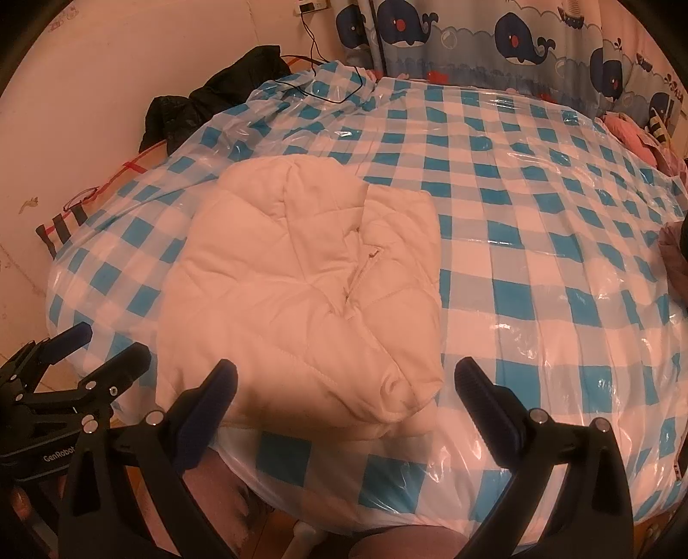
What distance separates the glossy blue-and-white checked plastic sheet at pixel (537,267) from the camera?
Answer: about 29.5 centimeters
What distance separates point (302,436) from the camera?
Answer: about 22.9 centimeters
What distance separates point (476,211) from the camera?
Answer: about 38.2 centimeters
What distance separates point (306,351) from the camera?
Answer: about 17.0 centimeters
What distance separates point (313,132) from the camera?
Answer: about 60.2 centimeters
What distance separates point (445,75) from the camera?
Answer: about 70.9 centimeters
